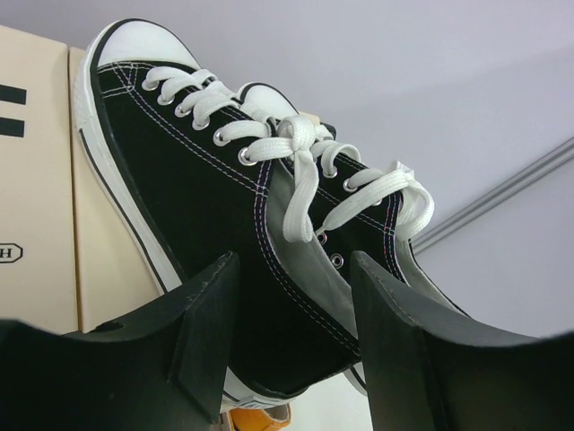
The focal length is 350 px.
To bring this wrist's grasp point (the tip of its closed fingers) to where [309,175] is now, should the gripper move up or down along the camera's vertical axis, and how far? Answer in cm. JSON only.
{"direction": "up", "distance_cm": 3.7}

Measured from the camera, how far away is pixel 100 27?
0.332 metres

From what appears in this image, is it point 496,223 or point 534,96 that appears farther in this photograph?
point 496,223

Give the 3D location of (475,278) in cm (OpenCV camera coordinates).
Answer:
(45.5, 15.5, 85.9)

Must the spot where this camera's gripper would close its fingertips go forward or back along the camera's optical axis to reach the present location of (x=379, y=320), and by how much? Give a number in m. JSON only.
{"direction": "back", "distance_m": 0.053}

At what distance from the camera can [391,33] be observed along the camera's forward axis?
41.8 centimetres

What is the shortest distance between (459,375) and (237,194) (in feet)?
0.401

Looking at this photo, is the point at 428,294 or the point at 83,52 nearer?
the point at 428,294

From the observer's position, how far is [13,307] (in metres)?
0.143

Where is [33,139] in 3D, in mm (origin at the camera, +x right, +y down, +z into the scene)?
(-140, -42, 188)

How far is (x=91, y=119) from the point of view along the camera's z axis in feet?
0.623

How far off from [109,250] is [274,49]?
0.313m

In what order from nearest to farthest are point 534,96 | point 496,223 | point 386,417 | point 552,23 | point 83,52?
point 386,417
point 83,52
point 552,23
point 534,96
point 496,223

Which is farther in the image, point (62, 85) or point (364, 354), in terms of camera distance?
point (62, 85)

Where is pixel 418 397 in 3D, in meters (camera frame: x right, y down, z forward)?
(0.025, 0.035, 0.067)

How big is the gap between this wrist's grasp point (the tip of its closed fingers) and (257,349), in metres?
0.042

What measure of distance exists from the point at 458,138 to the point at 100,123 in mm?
608

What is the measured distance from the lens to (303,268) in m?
0.155

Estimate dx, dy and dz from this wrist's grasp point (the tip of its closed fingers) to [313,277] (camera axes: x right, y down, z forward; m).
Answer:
(0.009, 0.008, 0.005)

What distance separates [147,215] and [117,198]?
0.026 m

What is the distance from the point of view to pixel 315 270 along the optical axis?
15.4 cm

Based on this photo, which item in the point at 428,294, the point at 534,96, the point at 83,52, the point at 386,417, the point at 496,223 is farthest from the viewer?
the point at 496,223

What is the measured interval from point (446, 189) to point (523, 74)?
29.4cm

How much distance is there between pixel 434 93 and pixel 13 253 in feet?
1.762

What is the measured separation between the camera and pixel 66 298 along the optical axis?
155mm

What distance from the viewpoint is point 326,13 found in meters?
0.378

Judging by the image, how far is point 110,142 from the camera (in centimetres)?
18.4
